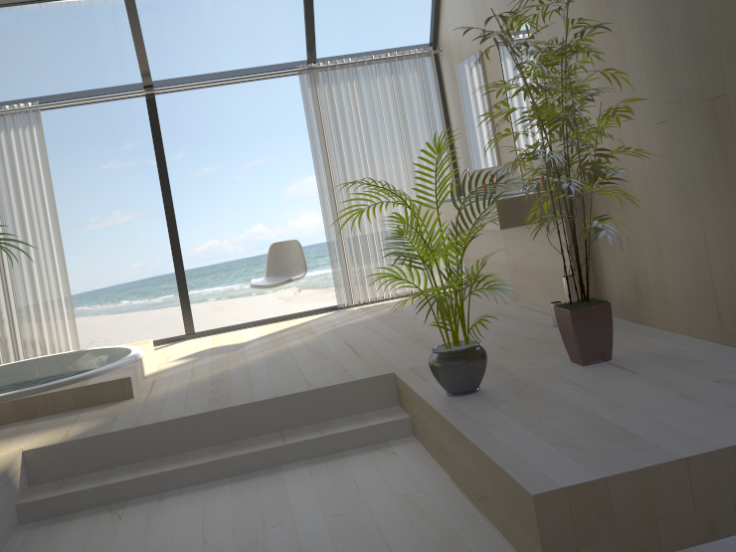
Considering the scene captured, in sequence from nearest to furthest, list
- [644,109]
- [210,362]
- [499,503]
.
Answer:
[499,503] → [644,109] → [210,362]

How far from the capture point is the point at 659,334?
439 cm

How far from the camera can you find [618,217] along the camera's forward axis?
4.74m

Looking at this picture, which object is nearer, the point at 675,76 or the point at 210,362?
the point at 675,76

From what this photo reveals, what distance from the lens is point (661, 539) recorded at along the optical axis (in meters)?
2.67

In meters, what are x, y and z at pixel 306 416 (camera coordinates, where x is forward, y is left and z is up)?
(4.56, 0.31, -0.70)

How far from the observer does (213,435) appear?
4494mm

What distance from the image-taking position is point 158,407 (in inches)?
190

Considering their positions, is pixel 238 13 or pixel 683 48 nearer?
pixel 683 48

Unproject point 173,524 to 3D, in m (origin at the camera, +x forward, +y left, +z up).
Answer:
(3.74, 0.79, -1.01)

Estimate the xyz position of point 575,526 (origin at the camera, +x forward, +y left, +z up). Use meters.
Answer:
(2.62, -0.60, -0.72)

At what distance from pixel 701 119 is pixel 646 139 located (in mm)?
514

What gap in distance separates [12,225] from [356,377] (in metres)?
3.76

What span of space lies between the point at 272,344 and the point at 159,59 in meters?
12.3

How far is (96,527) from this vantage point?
388 centimetres

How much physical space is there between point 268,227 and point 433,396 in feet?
45.7

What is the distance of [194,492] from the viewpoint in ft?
13.5

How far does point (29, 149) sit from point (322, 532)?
4834mm

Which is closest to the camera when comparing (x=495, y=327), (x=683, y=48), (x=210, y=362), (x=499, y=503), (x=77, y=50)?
(x=499, y=503)

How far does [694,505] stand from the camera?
2.68 metres

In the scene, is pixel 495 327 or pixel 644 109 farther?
pixel 495 327

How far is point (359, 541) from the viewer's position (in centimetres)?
320

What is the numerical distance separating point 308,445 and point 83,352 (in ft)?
9.55
